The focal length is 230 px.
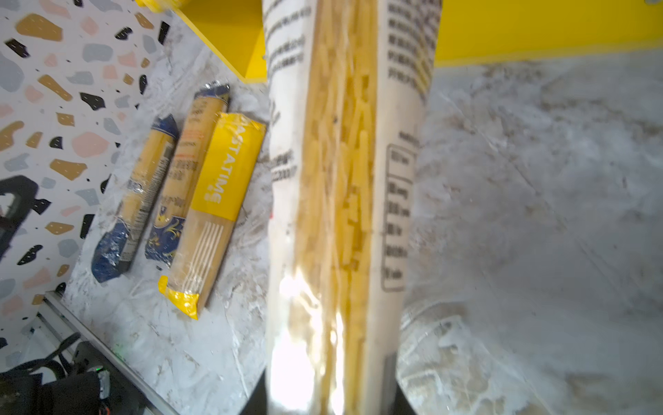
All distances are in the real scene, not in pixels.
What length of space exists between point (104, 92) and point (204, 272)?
54.3 cm

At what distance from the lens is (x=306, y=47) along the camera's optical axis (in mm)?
61

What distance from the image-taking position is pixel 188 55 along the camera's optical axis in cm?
51.0

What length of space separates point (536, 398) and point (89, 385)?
0.529 m

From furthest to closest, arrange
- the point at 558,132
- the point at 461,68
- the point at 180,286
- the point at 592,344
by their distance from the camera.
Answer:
1. the point at 180,286
2. the point at 461,68
3. the point at 558,132
4. the point at 592,344

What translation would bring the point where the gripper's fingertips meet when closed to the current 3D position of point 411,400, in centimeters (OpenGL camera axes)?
(7.6, -10.9, -10.8)

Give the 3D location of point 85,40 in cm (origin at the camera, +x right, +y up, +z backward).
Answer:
(-52.5, 33.5, -50.5)

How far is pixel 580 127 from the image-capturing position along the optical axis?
202 millimetres

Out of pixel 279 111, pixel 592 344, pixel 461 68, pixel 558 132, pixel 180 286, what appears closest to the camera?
pixel 279 111

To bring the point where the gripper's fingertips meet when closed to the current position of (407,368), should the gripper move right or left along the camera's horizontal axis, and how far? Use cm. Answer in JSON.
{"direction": "right", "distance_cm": 7.4}

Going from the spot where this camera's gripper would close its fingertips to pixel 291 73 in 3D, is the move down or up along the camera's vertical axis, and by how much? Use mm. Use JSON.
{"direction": "up", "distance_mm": 84}

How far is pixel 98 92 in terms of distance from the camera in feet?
1.753

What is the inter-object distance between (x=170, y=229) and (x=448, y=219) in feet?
1.230

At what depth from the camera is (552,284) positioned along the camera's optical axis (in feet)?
0.605

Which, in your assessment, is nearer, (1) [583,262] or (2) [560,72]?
(1) [583,262]

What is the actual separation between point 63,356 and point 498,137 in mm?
692

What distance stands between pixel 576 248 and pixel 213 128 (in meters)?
0.460

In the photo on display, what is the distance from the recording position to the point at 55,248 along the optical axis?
512 millimetres

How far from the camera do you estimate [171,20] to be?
638 millimetres

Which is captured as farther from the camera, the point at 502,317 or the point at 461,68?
the point at 461,68

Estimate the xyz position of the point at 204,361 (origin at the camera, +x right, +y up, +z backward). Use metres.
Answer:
(-0.158, -0.188, -0.300)

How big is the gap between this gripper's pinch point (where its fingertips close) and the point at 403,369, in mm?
163

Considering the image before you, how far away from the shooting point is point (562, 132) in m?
0.206

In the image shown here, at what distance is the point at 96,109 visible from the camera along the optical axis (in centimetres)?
53.7

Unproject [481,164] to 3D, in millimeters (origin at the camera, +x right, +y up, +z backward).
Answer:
(151, 37, -226)

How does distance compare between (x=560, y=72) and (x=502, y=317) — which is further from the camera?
(x=560, y=72)

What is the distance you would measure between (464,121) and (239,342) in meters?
0.350
